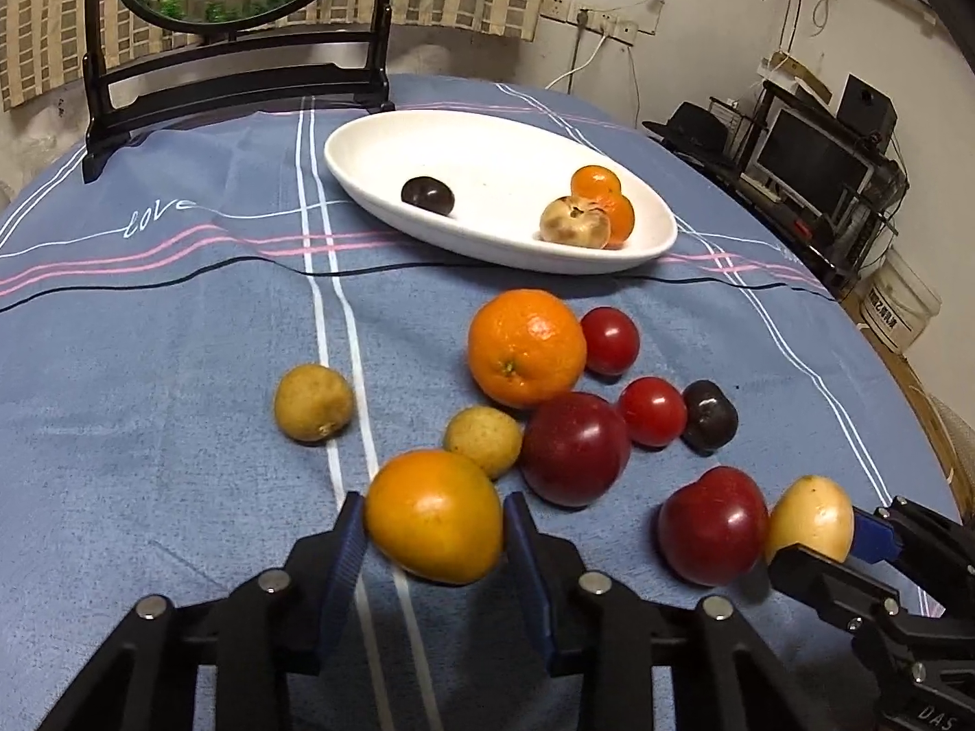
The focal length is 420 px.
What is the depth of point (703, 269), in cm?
26.3
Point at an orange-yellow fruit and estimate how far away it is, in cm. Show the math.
Pixel: (433, 515)
Edge pixels: (364, 517), (502, 517)
Apparent size = 502 − 364 = 138 px
Real size ≈ 3.7 cm
Distance = focal length × real size ÷ apparent size = 420 × 3.7 ÷ 138 = 11.3 cm
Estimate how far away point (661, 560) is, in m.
0.129
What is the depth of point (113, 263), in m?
0.195
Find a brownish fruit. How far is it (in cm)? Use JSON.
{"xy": [573, 222], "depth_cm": 21.3}
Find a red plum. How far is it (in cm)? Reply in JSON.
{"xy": [573, 447], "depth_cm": 12.3}
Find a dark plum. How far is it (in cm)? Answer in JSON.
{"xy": [427, 195], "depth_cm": 21.7}
